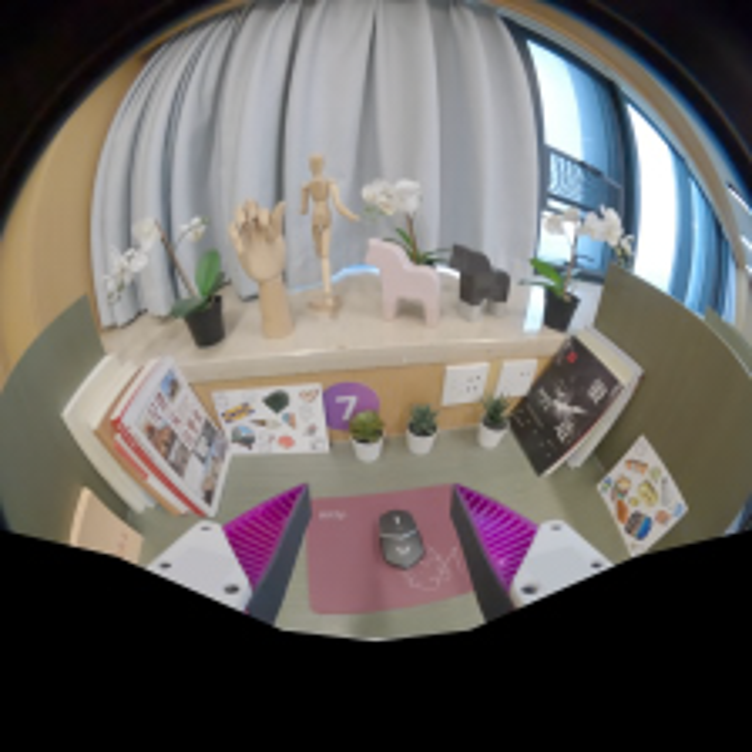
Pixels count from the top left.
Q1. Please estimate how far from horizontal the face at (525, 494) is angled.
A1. about 0 degrees

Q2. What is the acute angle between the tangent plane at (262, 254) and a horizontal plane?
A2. about 81 degrees

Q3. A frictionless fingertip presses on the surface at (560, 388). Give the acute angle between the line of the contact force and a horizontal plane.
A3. about 28 degrees

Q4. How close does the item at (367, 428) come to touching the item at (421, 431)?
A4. about 0.05 m

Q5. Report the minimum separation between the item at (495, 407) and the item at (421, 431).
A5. about 0.09 m

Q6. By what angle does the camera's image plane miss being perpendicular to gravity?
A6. about 55 degrees

